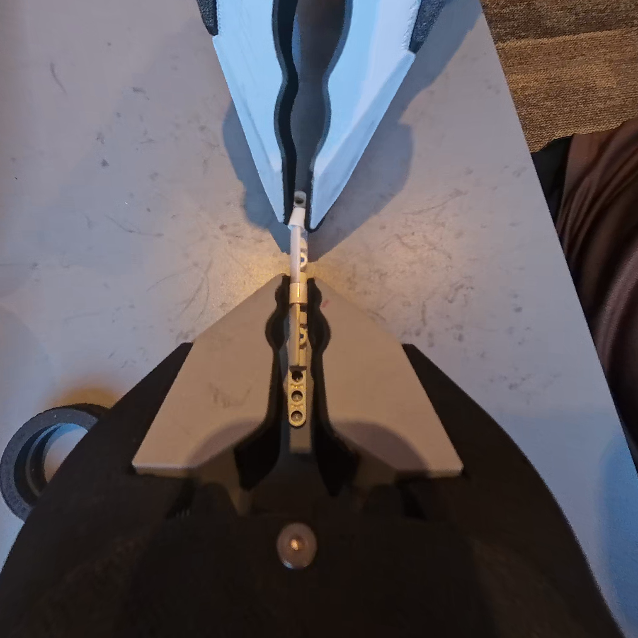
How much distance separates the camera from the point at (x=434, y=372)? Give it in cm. 8.8 centimeters from the camera.
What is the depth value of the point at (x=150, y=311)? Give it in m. It's 0.145 meters away.
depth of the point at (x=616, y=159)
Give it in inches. That's 10.3 inches.
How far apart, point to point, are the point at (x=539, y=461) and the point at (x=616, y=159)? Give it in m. Roughly 0.246 meters in a straight line.
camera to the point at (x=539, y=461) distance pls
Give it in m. I'd say 0.154 meters.
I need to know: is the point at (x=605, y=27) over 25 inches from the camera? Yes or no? Yes
